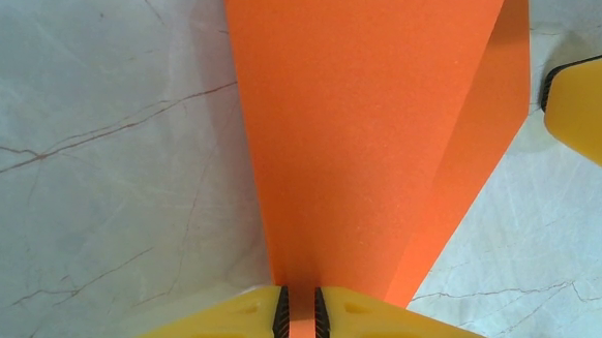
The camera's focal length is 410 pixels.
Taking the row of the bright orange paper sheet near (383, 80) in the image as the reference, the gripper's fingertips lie below it.
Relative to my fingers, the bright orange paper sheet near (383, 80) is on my right.
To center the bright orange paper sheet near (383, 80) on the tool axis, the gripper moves 0.8 in to the right and 1.8 in up.
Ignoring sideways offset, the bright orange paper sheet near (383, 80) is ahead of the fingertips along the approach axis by 1.2 in.
